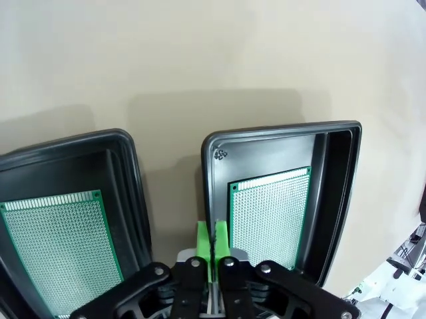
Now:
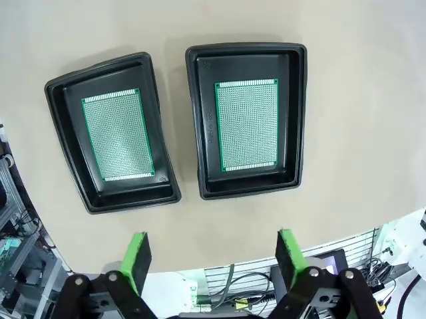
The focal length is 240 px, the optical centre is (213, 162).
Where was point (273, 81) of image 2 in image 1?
[305, 171]
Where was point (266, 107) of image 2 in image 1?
[293, 207]
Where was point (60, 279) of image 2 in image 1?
out of view
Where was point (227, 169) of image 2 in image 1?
hidden
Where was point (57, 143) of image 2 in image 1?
out of view
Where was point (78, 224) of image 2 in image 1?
out of view
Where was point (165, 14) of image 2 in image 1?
[157, 52]
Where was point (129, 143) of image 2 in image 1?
[89, 275]
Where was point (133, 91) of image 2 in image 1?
[89, 195]
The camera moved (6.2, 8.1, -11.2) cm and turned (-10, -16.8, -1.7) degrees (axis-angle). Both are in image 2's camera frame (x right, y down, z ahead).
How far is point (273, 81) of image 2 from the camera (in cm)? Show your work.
Match in image 1: (305, 171)
Lens distortion: too large to triangulate
Estimated depth ≈ 28.2 cm
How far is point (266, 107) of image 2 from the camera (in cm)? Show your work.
Match in image 1: (293, 207)
Lens distortion: too large to triangulate
Estimated depth ≈ 29.6 cm
